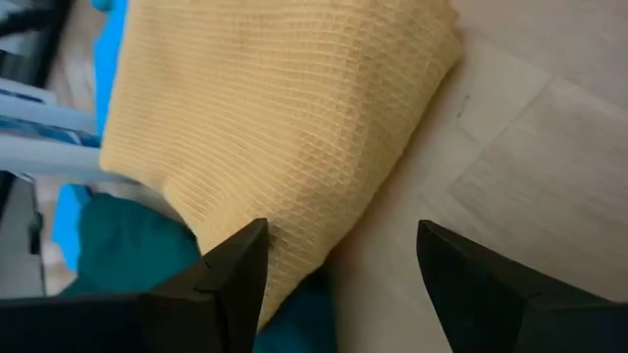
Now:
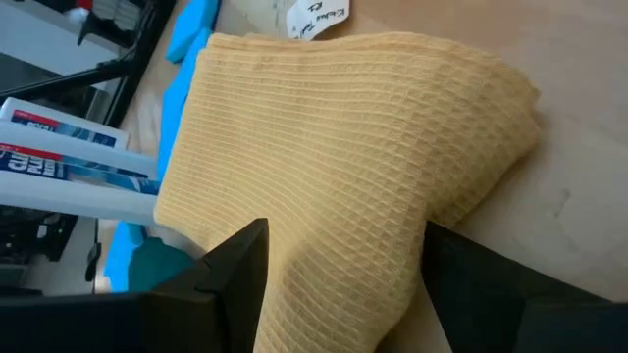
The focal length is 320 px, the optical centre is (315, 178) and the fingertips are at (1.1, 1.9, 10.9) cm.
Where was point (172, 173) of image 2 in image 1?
[115, 117]
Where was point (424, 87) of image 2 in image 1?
[361, 14]
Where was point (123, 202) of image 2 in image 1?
[64, 156]
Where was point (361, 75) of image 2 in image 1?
[302, 5]
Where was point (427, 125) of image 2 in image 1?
[366, 51]
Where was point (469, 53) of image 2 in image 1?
out of view
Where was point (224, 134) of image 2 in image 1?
[167, 73]
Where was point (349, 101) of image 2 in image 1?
[293, 31]
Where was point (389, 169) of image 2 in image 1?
[337, 94]
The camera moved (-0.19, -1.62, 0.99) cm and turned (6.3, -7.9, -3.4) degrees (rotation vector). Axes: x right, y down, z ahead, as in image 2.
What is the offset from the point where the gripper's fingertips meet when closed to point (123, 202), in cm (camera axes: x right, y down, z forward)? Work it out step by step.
Same point in image 1: (64, 156)
Lens distortion: small
Corrected for the turn = (64, 156) rotated by (-6.3, 7.9, 3.4) degrees = (130, 179)
Shift in y = 179 - 202 = -23 px
Pixels from centre = 179 - 178 = 1 px
Depth = (focal length × move down - pixels from centre × move ahead) / shift = (320 × (-1.62) - 1 × 0.99) / (-23) = (-518.4 - 0.99) / (-23) = -519.39 / (-23) = 22.6 cm
Right of the camera = (x - centre x) × depth / focal length = (123 - 315) × 22.6 / 320 = -13.6 cm
Down from the camera = (y - centre y) × depth / focal length = (202 - 178) × 22.6 / 320 = 1.7 cm
From the fingertips = (right, down, depth) - fingertips = (-13.6, 1.7, 22.6) - (1.1, 1.9, 10.9) = (-14.7, -0.2, 11.7) cm
Between the fingers? no
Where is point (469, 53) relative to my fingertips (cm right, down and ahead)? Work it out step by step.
Same point in image 1: out of view, so can't triangulate
Depth ≈ 9.0 cm
Right of the camera = (x - centre x) × depth / focal length = (469 - 315) × 9.0 / 320 = 4.3 cm
Down from the camera = (y - centre y) × depth / focal length = (53 - 178) × 9.0 / 320 = -3.5 cm
From the fingertips = (right, down, depth) - fingertips = (4.3, -3.5, 9.0) - (1.1, 1.9, 10.9) = (3.2, -5.4, -1.9) cm
Between the fingers? no
